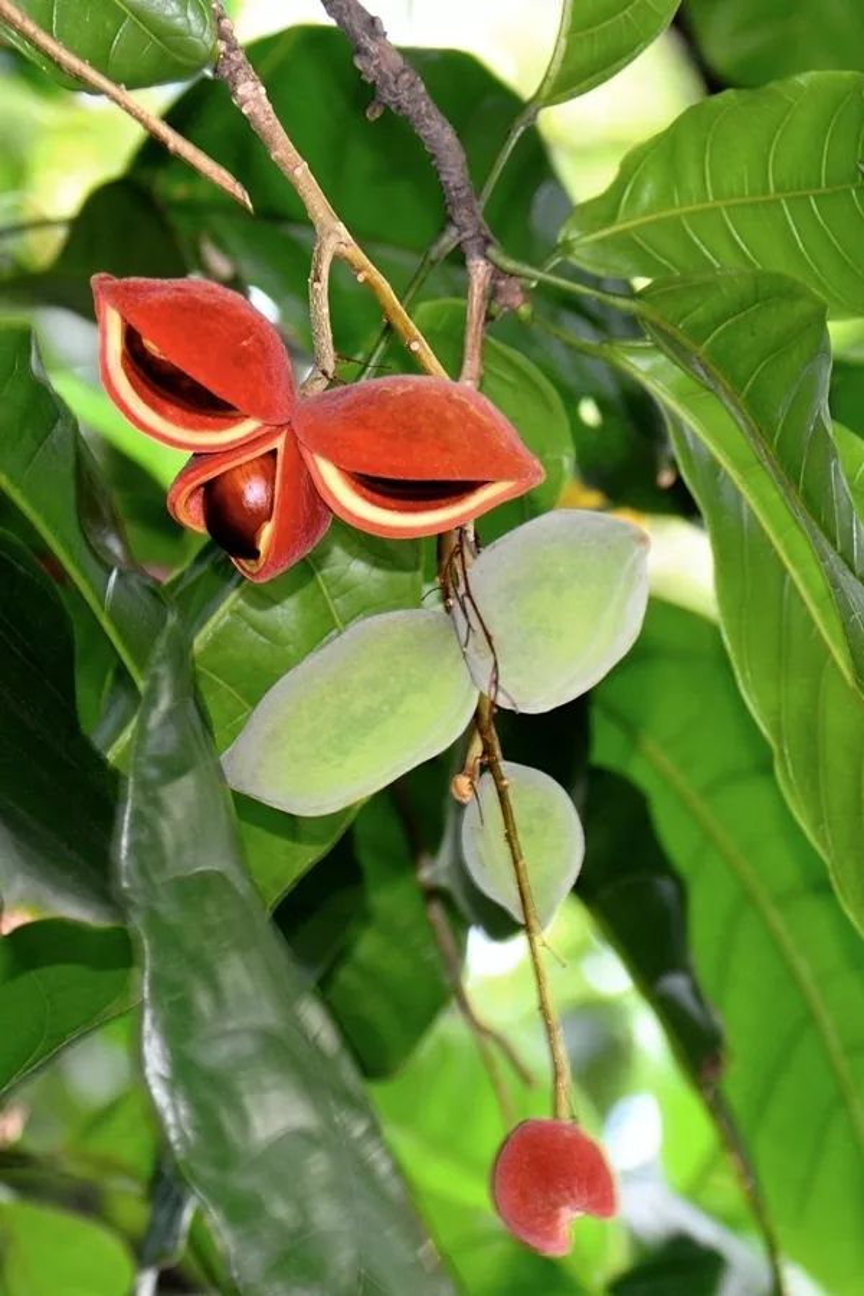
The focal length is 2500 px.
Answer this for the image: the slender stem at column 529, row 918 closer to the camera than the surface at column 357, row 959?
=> yep
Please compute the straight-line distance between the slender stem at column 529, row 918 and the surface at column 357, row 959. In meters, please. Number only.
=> 0.385
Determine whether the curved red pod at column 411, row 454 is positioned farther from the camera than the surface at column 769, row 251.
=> nope
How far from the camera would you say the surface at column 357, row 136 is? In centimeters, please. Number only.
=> 118.5
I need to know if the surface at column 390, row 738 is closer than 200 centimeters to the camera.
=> yep
